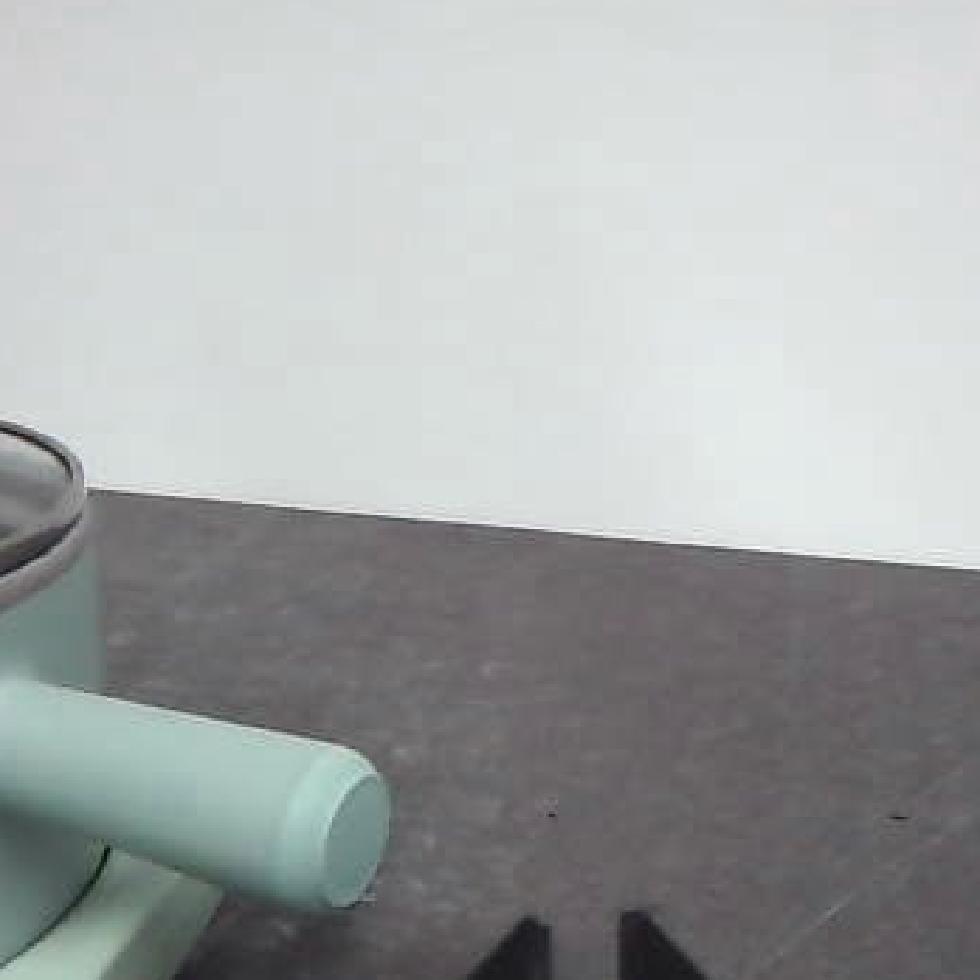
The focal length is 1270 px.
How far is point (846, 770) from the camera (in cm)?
49.9
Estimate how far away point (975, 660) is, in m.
0.609
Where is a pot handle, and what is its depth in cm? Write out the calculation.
Location: (167, 784)
Edges: (149, 859), (186, 714)
Size in pixels = √((186 − 149)² + (859 − 714)²) = 150 px
Physical size ≈ 2.8 cm
Depth = focal length × physical size / size in pixels = 1270 × 2.8 / 150 = 23.7 cm
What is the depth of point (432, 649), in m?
0.584
